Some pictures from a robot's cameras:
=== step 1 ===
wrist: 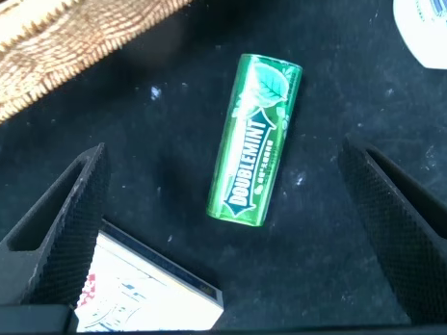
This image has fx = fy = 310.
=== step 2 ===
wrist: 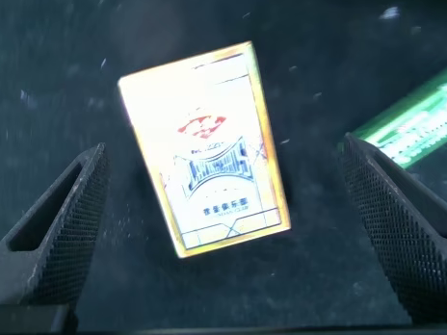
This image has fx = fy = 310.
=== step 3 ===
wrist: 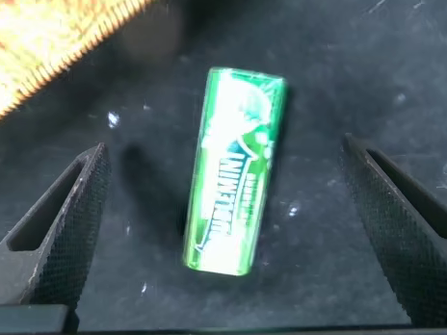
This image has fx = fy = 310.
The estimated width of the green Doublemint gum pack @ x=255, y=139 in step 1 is 30mm.
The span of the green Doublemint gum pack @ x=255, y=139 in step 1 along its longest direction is 80mm.
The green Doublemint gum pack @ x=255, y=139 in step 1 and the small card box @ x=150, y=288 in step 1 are 92mm apart.
